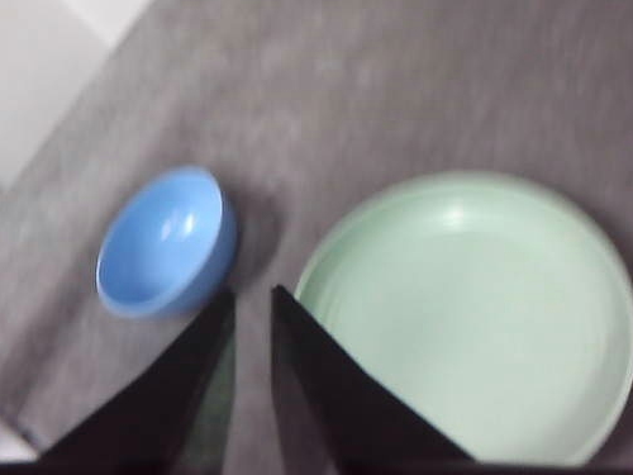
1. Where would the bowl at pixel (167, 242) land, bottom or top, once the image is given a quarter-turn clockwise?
Top.
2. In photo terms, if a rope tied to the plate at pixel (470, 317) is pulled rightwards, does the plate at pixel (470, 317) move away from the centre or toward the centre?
Away from the centre.
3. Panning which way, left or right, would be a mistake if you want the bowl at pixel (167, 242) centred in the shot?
Right.
